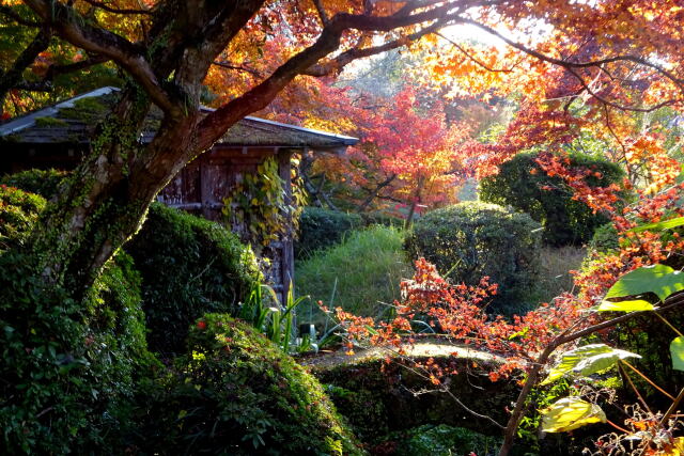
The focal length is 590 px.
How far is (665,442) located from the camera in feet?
6.12

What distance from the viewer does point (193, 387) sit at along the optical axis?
9.26 ft

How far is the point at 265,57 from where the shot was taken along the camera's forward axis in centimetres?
871

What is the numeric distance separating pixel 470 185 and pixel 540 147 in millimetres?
15417

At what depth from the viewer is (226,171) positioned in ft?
25.3

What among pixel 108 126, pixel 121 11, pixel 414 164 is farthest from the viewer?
pixel 414 164

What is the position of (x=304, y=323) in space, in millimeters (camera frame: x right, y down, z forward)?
(-544, 1364, 8422)

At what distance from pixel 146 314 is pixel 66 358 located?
2.14 meters

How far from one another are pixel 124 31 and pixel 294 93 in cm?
238

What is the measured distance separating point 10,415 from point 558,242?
10697mm

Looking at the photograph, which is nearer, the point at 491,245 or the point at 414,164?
the point at 491,245

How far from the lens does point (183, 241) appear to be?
517 centimetres

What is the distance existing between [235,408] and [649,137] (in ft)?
10.5

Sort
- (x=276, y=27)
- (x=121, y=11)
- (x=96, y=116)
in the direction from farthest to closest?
(x=276, y=27) > (x=96, y=116) > (x=121, y=11)

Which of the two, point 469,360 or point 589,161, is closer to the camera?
point 469,360

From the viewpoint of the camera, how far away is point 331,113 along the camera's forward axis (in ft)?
42.5

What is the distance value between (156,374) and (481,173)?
21.1ft

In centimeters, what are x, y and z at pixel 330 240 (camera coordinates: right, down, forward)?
(-24, 27, 1252)

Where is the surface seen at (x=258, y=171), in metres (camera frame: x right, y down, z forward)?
(-1.12, -0.76, 7.87)

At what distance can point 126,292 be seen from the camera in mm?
3793

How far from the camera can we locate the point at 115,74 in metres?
9.41

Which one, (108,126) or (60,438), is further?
(108,126)

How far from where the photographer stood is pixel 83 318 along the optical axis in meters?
3.05
